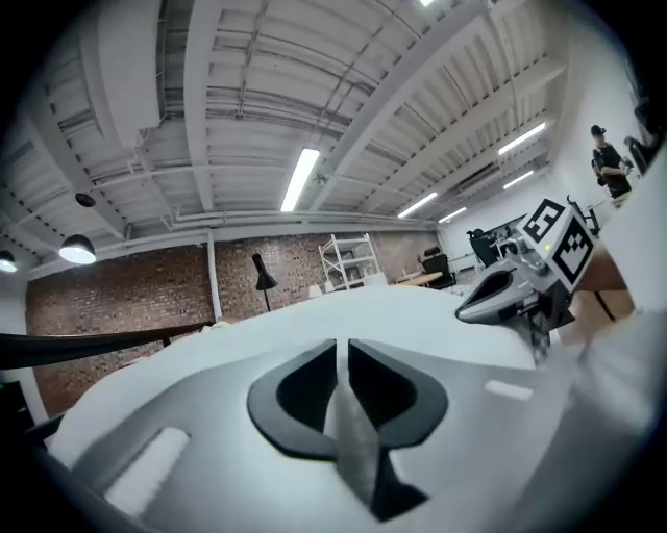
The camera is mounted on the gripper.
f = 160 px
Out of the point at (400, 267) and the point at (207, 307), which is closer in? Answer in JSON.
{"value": "point at (207, 307)"}
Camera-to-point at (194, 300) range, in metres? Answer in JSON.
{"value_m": 2.02}
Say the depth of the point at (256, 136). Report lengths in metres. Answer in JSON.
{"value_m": 1.52}
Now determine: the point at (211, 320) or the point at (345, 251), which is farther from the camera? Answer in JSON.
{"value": "point at (345, 251)"}
